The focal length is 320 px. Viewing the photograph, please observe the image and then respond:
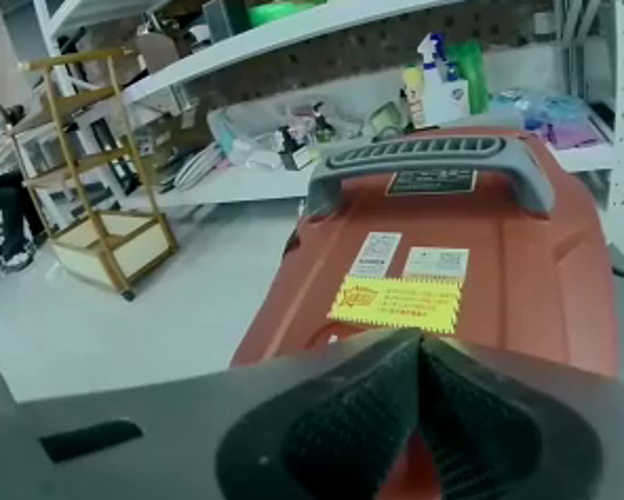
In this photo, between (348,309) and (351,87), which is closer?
(348,309)

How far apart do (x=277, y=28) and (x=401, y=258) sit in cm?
74.5

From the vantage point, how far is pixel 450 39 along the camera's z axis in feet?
3.297

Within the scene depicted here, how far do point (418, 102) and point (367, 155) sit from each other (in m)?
0.793

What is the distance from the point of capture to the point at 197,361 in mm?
868

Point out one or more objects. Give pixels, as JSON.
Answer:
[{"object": "wooden rack", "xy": [106, 201]}]

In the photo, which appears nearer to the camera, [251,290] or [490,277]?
[490,277]

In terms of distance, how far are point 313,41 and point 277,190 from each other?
2.621ft

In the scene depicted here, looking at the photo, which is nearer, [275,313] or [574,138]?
[275,313]

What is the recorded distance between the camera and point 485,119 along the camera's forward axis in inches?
12.48

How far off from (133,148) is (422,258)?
1.299 metres

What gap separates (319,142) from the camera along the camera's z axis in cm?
92.5

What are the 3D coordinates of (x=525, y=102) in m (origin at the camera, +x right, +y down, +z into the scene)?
(0.506, -0.356, 0.603)

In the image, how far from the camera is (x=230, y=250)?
1208 mm

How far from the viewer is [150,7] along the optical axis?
1495 millimetres

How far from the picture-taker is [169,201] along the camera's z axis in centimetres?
135.4

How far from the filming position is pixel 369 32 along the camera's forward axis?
1.151 m

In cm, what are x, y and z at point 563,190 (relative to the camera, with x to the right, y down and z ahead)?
(14.7, -3.1, 14.8)
